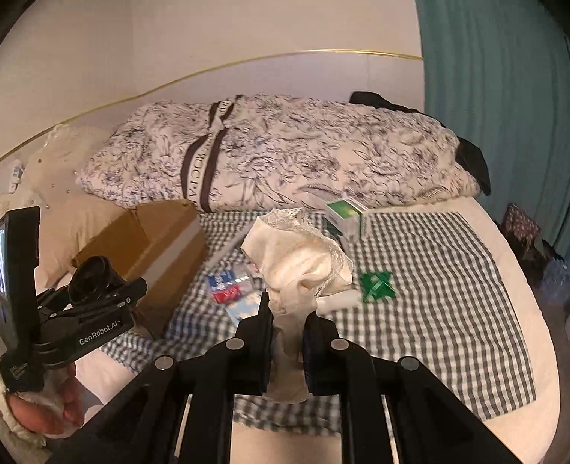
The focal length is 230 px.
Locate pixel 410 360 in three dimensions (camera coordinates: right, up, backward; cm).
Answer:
(4.1, -4.2, -5.9)

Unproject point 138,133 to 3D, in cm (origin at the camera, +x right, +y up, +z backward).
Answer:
(-71.8, 49.0, -89.6)

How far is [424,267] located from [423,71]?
3.884 feet

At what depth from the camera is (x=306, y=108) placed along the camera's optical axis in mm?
828

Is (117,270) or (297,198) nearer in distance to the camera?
(117,270)

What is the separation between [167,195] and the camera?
724mm

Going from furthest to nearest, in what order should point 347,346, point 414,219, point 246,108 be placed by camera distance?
1. point 246,108
2. point 414,219
3. point 347,346

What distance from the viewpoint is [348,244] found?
522 millimetres

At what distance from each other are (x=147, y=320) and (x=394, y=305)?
423 mm

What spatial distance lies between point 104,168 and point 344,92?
127.1 cm

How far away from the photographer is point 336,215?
1.679 feet

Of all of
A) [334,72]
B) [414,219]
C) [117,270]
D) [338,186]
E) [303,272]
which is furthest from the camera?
[334,72]

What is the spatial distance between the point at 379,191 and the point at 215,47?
1.406m

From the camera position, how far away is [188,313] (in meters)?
0.391

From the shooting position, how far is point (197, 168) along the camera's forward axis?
69.7cm

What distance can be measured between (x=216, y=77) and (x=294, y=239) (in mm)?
1581

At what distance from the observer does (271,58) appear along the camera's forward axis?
3.593 feet

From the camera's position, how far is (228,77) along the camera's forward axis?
1216 mm

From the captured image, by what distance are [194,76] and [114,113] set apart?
2.192 feet

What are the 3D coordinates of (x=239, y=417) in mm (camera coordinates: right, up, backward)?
(-61, -244, -229)

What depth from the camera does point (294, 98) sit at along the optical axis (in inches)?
35.56

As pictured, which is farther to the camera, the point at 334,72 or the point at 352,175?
the point at 334,72

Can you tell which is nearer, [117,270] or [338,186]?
[117,270]
